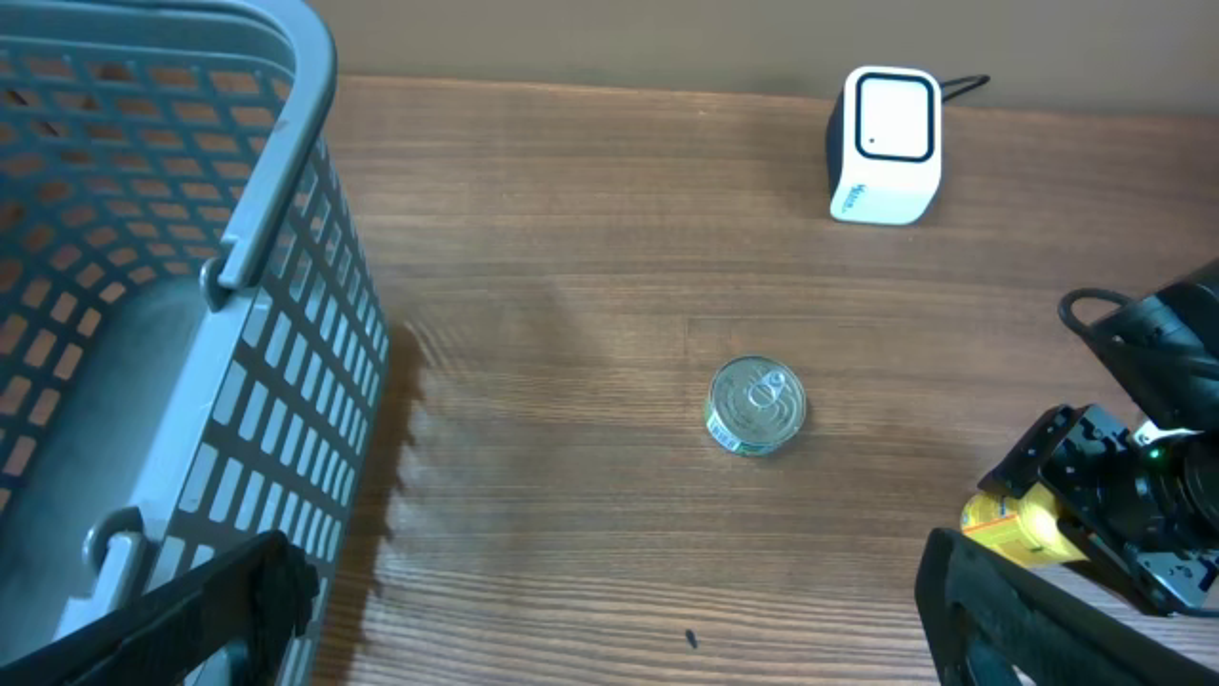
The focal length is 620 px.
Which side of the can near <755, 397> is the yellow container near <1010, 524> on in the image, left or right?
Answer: right
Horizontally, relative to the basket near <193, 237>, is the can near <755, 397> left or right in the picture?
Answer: right
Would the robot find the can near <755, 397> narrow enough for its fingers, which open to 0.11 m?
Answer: yes
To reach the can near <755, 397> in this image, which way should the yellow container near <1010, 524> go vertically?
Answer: up
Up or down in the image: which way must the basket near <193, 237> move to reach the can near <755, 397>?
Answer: down
